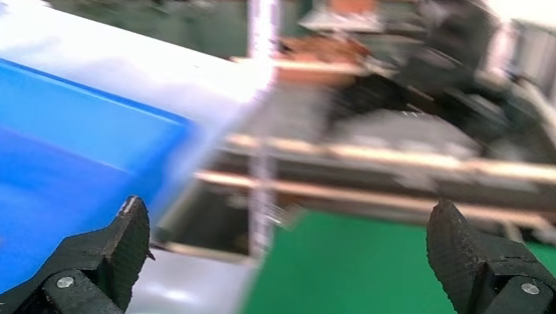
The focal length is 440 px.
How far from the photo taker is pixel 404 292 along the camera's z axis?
64.3 centimetres

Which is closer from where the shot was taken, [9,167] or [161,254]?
[9,167]

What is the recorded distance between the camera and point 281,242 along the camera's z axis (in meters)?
0.744

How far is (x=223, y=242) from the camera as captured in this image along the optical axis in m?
1.548

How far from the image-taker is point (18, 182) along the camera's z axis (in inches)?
16.04

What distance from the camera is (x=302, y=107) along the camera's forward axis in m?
1.284

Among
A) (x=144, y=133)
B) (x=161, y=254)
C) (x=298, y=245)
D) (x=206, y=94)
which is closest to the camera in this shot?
(x=144, y=133)

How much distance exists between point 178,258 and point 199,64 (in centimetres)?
42.5

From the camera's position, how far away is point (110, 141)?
41.2 centimetres

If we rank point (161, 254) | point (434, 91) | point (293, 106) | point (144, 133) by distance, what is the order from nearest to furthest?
point (434, 91), point (144, 133), point (161, 254), point (293, 106)

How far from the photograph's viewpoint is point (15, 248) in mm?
343

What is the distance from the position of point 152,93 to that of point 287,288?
34.1 centimetres

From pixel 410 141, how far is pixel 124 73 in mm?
705

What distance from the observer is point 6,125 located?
47.6 cm

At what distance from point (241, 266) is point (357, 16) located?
8.899 feet

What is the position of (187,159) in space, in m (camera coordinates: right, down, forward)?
(-0.093, 0.003, 0.447)

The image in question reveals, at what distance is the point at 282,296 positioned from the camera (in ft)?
2.070

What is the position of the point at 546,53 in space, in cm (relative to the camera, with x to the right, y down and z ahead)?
(109.7, -42.0, 183.8)

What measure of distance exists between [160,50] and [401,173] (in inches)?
23.52

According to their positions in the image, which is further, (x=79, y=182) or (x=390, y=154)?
(x=390, y=154)

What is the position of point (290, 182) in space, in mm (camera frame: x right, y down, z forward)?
(29, 61, 1043)

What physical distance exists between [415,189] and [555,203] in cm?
27.8

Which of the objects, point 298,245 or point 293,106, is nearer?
point 298,245
